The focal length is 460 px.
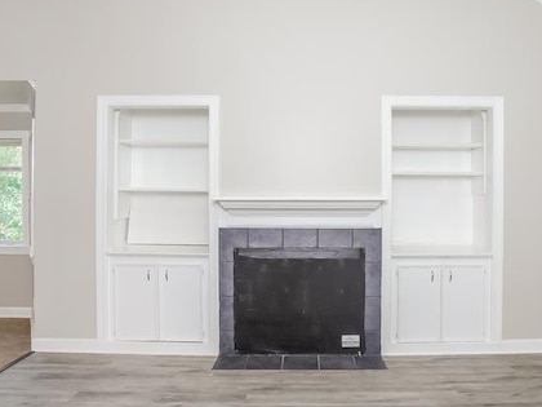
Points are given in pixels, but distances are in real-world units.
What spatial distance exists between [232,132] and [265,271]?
3.91 ft

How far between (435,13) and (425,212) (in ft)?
5.67

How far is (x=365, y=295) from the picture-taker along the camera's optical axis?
3.76 metres

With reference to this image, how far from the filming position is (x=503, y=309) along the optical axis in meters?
3.76

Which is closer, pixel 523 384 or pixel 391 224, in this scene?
pixel 523 384

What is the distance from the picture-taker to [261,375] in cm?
342

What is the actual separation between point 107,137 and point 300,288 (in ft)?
6.76

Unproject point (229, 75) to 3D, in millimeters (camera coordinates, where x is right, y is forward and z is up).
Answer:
(-346, 3893, 1073)

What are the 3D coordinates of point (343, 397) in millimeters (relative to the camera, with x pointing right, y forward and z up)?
(482, 3008, -1271)

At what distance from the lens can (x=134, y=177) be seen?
4401 millimetres

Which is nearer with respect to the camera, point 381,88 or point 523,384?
point 523,384

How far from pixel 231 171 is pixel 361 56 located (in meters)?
1.46

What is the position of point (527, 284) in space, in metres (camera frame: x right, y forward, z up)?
(2.17, 3.75, -0.69)

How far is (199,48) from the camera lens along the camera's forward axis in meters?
3.91

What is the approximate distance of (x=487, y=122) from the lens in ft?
12.7

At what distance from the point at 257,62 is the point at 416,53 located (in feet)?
4.39

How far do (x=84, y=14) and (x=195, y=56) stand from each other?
3.28 feet

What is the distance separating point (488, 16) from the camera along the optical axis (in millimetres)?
3743

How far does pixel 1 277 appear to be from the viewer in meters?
5.39

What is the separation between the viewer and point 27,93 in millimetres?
4356
